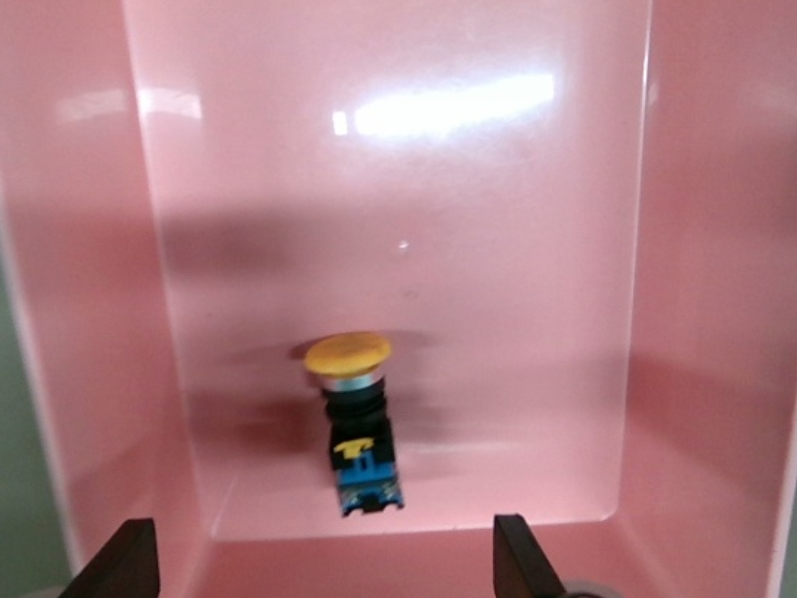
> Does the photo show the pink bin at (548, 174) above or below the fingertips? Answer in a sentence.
In the photo, the pink bin at (548, 174) is above the fingertips.
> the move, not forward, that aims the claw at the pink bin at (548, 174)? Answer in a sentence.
To point right at the pink bin, I need to shift 9 centimetres right and 11 centimetres up.
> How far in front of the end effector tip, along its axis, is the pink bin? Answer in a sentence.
The forward offset of the pink bin from the gripper's fingertips along the tool axis is 10 centimetres.
